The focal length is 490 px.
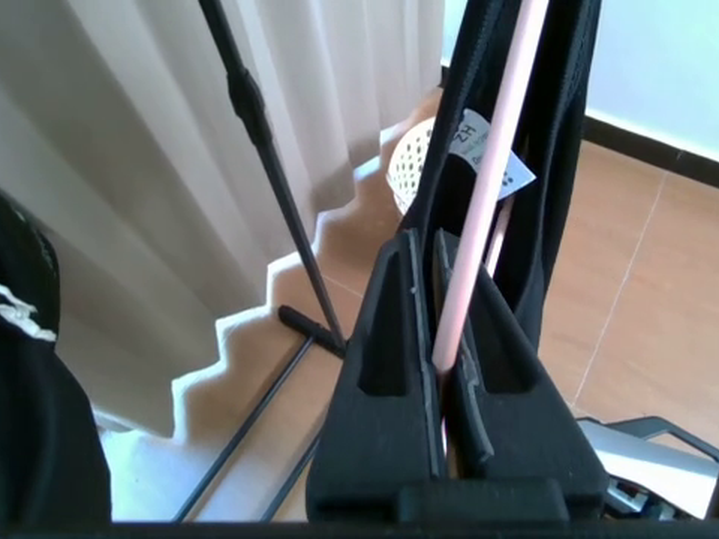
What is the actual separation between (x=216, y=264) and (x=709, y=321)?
3.904 feet

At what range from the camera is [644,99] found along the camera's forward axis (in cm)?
128.3

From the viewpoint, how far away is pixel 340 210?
146.4cm

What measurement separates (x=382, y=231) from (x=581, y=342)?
609mm

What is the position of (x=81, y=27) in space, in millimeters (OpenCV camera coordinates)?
(-328, -287, 598)

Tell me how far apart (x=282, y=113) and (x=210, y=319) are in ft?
1.726

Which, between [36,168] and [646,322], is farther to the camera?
[646,322]

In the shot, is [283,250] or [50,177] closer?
[50,177]

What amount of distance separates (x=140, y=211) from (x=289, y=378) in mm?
554

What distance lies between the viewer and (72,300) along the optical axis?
0.788 m

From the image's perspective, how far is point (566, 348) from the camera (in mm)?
1180

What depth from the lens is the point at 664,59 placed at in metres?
1.174

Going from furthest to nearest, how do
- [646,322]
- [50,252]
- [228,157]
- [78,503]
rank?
[646,322]
[228,157]
[50,252]
[78,503]

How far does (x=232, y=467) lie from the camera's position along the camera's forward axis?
44.47 inches

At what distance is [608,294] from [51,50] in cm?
124.2

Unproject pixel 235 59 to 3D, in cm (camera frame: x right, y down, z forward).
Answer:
(-12.3, -21.1, 49.8)

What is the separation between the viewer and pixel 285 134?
1071 mm

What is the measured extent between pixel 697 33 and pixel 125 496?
1.685 metres

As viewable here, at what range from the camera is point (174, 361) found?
3.674ft

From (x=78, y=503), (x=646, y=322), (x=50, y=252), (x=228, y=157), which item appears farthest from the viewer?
(x=646, y=322)

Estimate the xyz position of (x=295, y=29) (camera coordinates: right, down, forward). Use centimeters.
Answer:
(-11.7, -44.6, 91.5)

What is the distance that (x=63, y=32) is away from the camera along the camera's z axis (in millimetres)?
594

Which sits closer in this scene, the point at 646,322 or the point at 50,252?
the point at 50,252
